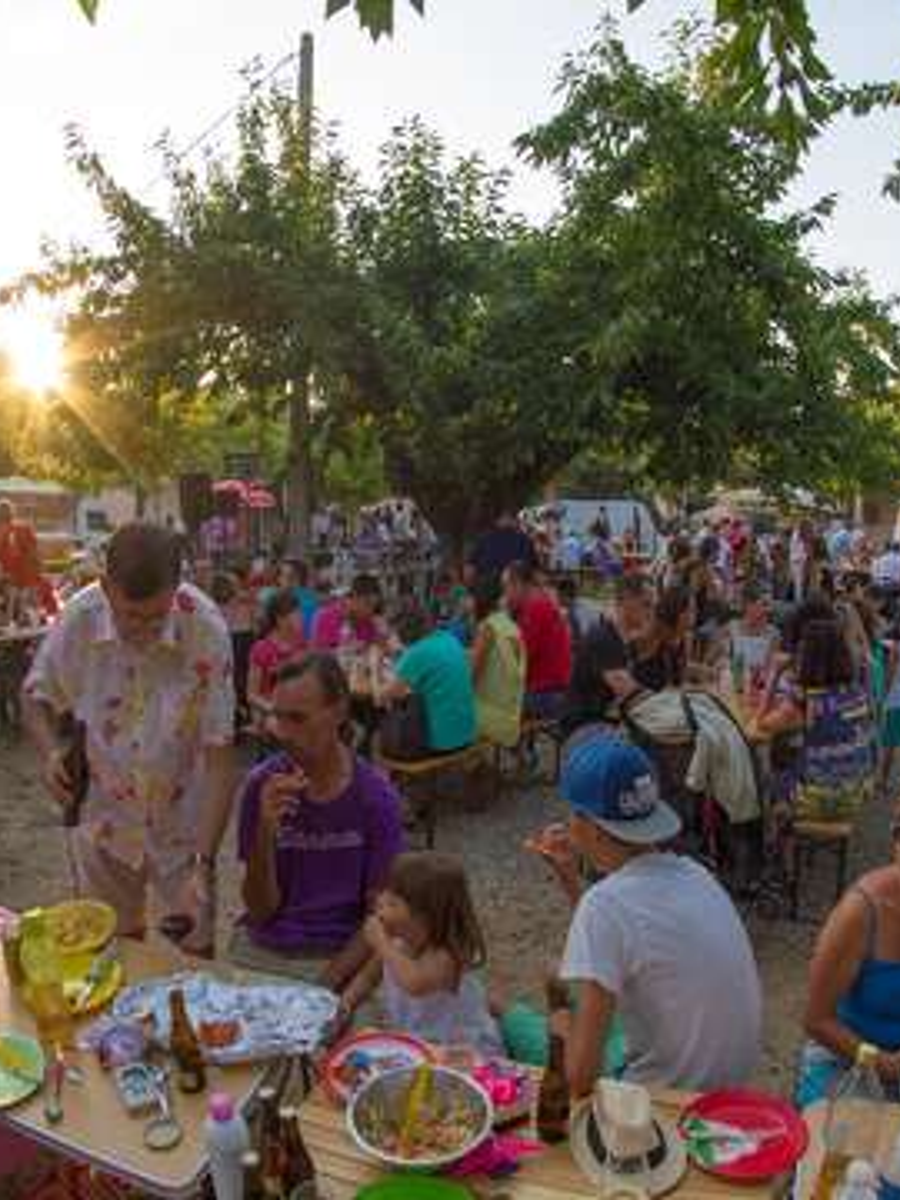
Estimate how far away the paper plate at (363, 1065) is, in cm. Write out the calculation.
Edge pixels: (321, 1091), (424, 1041)
True size ~ 29.2 cm
Size in the image = sqrt((424 - 321)**2 + (1091 - 1041)**2) = 114 px
Focal length ~ 1230 px
Distance = focal length * true size / size in the image = 1230 * 29.2 / 114 = 315.1 cm
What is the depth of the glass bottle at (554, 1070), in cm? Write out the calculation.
Edge pixels: (560, 982), (552, 1143)
True size ~ 36.8 cm
Size in the image = sqrt((560 - 552)**2 + (1143 - 982)**2) = 161 px
Distance = focal length * true size / size in the image = 1230 * 36.8 / 161 = 281.1 cm
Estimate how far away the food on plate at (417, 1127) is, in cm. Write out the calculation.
Edge pixels: (367, 1130), (482, 1136)
True size ~ 26.0 cm
Size in the image = sqrt((482 - 367)**2 + (1136 - 1130)**2) = 115 px
Distance = focal length * true size / size in the image = 1230 * 26.0 / 115 = 278.1 cm
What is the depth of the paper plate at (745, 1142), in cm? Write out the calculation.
Edge pixels: (684, 1135), (808, 1135)
True size ~ 28.0 cm
Size in the image = 808 - 684 = 124 px
Distance = focal length * true size / size in the image = 1230 * 28.0 / 124 = 277.7 cm
